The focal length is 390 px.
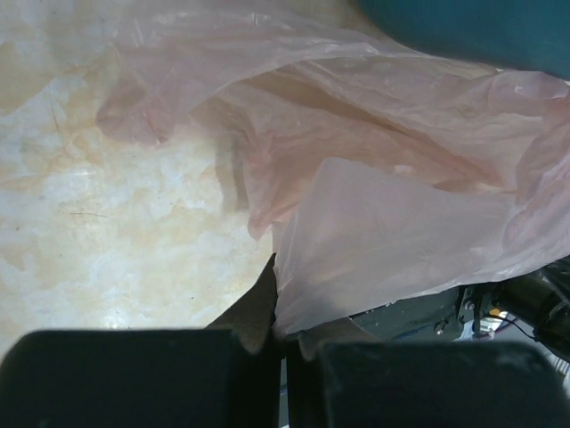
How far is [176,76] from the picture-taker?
227 mm

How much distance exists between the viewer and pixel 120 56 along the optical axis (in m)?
0.21

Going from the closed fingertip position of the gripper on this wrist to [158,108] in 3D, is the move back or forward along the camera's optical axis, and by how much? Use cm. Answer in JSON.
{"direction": "forward", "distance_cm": 8.2}

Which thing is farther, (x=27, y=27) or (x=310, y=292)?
(x=27, y=27)

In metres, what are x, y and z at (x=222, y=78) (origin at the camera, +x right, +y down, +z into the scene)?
(-0.038, -0.082, 0.234)

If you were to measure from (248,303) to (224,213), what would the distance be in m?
0.19

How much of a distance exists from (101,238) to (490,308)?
1.721 feet

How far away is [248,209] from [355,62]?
12.8 cm

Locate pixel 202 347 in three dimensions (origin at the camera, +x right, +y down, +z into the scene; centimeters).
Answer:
(-0.7, 1.1, 3.3)

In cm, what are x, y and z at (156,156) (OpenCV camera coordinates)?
(-8.1, -3.6, 24.3)

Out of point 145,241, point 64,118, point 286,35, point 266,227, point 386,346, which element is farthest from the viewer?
point 266,227

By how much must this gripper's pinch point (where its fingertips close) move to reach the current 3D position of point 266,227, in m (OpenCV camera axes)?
(-0.014, -0.008, 0.154)

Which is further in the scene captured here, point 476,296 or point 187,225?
point 476,296

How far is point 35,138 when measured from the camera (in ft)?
0.68

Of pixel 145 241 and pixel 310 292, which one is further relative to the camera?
pixel 145 241

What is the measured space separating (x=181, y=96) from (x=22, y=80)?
0.266ft

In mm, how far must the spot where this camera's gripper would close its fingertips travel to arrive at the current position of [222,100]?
139

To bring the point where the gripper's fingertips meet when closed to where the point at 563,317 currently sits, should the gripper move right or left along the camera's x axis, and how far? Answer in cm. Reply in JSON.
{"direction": "right", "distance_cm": 33.0}

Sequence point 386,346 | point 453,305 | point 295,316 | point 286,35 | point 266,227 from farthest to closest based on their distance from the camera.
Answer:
point 453,305 → point 266,227 → point 286,35 → point 295,316 → point 386,346

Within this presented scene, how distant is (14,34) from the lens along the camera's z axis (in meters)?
0.18

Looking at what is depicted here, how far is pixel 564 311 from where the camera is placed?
455 millimetres

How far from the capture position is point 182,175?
256mm

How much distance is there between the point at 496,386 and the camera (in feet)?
0.10

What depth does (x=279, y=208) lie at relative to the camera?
293mm

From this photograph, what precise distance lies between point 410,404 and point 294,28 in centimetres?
24.7

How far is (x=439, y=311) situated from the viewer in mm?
492

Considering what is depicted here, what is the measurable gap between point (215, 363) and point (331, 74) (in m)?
0.24
